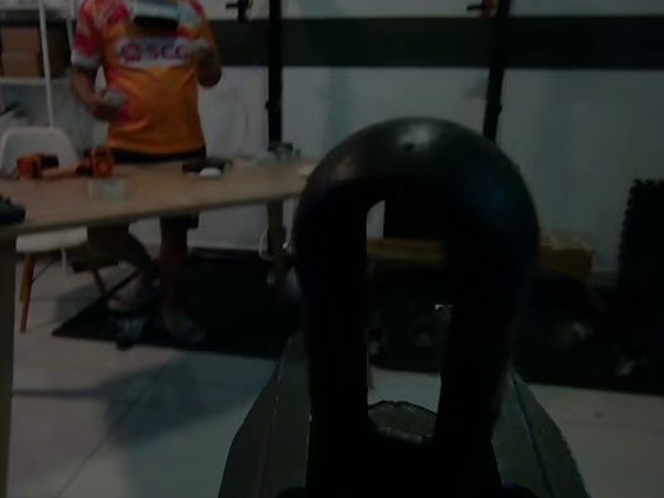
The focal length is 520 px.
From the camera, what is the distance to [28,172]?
52.65 inches

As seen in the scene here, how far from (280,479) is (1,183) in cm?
154.0

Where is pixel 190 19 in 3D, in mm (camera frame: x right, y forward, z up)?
(-438, 1589, 706)

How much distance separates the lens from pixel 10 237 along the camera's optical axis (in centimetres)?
98.7

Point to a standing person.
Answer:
(149, 90)

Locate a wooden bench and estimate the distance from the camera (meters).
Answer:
[82,200], 1.175 meters

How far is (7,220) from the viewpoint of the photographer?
0.983 metres

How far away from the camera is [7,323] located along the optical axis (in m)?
1.086

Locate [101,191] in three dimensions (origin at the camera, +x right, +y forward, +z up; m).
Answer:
(-0.524, 1.176, 0.130)

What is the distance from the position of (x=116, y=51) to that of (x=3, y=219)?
743 mm

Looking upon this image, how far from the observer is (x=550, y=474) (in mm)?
69

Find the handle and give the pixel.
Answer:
[415, 307]

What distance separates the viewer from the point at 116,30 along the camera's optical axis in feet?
4.870

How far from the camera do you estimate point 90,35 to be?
149.5cm

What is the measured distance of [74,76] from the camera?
1.522 meters

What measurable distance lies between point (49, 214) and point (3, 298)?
0.665ft
